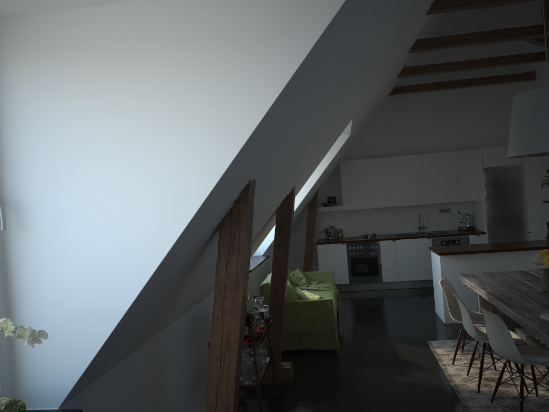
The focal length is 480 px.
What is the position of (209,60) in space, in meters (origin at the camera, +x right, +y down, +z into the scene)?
(-0.25, -0.57, 1.86)

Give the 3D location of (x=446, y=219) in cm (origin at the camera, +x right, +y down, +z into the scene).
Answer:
(324, 25, 896)

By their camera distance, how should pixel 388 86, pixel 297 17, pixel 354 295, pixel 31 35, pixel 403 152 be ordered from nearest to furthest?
pixel 297 17 < pixel 31 35 < pixel 388 86 < pixel 354 295 < pixel 403 152

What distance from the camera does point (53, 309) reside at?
198 cm

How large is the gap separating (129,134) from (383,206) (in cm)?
724

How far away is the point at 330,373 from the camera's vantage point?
4696 millimetres

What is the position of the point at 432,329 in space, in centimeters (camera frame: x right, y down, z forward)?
(196, 153, 589)

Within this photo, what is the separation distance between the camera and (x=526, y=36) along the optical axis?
5.80 metres

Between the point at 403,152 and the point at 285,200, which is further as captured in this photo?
the point at 403,152

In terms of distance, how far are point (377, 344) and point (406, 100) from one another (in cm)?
522

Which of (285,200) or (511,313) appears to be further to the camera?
(285,200)

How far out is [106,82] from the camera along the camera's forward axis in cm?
192

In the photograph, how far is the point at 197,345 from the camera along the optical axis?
380 centimetres

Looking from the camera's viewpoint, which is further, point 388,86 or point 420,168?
point 420,168

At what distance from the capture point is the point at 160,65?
1888 millimetres

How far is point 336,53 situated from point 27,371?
1.97m

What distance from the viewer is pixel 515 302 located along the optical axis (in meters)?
3.78

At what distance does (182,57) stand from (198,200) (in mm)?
567

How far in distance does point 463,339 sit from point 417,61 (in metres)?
5.83

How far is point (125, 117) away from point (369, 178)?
7.18 metres

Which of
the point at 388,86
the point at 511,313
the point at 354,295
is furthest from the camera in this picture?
the point at 354,295

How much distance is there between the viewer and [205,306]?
4.08 meters

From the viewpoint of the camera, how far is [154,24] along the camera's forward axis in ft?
6.19
